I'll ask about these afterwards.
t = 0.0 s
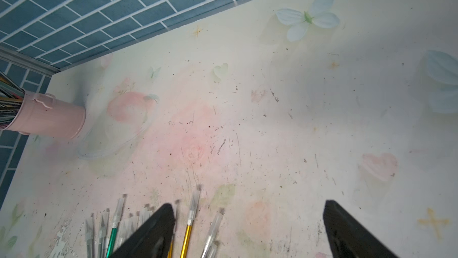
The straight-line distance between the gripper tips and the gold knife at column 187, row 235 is 24cm.
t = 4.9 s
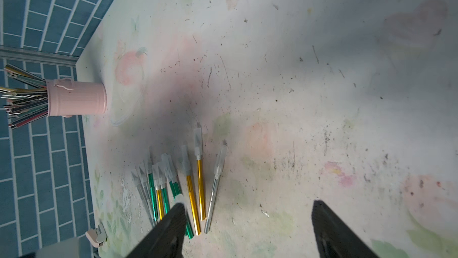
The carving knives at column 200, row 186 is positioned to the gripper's left.
